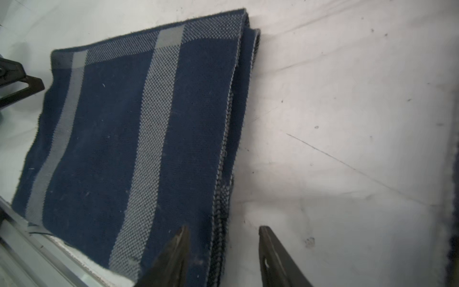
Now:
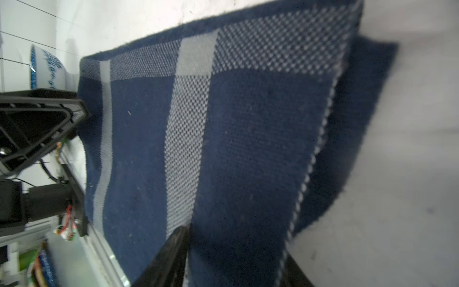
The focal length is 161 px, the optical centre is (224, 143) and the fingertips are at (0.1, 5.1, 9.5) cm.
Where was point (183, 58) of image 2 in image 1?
[161, 39]
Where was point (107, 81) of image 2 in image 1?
[80, 66]
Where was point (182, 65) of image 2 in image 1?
[160, 42]
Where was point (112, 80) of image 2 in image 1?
[88, 63]
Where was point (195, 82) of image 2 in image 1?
[169, 49]
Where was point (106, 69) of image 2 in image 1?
[82, 57]
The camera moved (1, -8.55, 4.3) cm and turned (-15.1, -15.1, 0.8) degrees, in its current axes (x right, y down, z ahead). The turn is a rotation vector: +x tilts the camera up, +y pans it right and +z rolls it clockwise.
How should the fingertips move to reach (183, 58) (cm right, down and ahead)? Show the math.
Match in image 1: (161, 39)
Lens distortion: small, but non-square pixels can throw off triangulation
Depth by eye ≈ 9.3 cm
Right of the camera ≈ -2.4 cm
Down from the camera ≈ -4.6 cm
From the fingertips = (right, down, depth) − fingertips = (-2.4, -4.6, 9.3) − (0.1, 5.1, 9.5) = (-2.5, -9.7, -0.2) cm
Between the fingers? no
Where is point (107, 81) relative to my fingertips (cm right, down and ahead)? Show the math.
Match in image 1: (80, 66)
Lens distortion: small
With the camera's turn undone = (80, 66) rotated by (15.1, 15.1, -0.8) degrees = (126, 29)
Shift in y = 29 − 81 = -52 px
Pixels from centre = 29 − 143 = -114 px
Depth = (focal length × move down − pixels from centre × move ahead) ÷ shift = (161 × (-8.55) − (-114) × 4.3) ÷ (-52) = (-1376.55 − (-490.2)) ÷ (-52) = -886.35 ÷ (-52) = 17.0 cm
Right of the camera ≈ -12.4 cm
Down from the camera ≈ -6.1 cm
From the fingertips = (right, down, depth) − fingertips = (-12.4, -6.1, 17.0) − (0.1, 5.1, 9.5) = (-12.5, -11.2, 7.5) cm
Between the fingers? no
